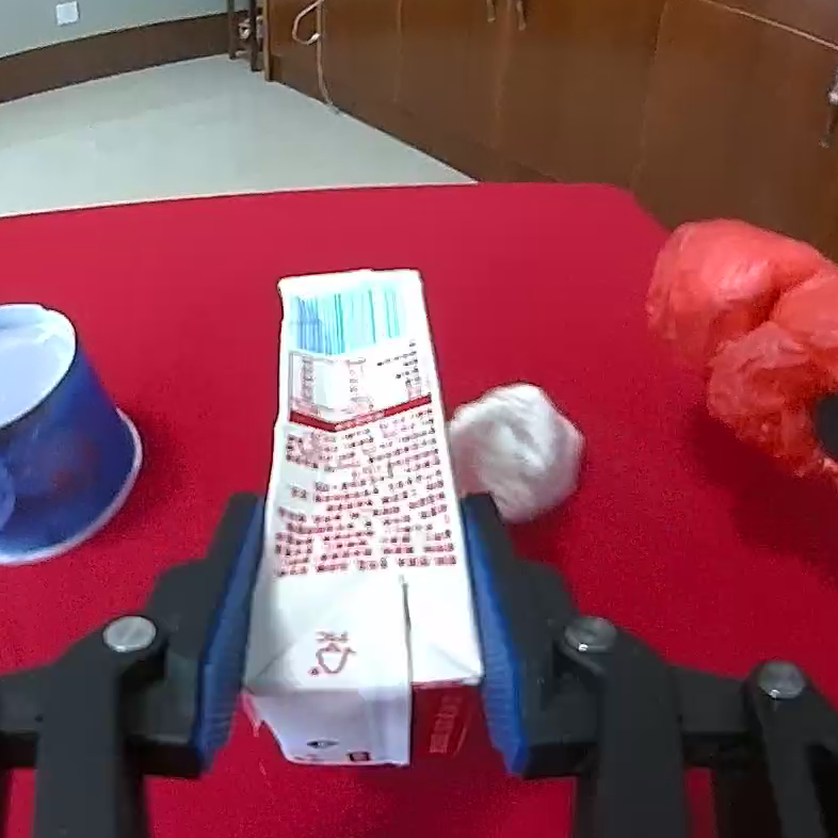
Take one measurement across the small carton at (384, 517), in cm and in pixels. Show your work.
Real size ≈ 3.5 cm
Endpoints: (266, 517), (460, 517)
Size in pixels = 460 - 266 = 194 px
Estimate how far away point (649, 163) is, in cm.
106.7
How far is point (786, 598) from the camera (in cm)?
16.9
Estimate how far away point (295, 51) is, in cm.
197.0
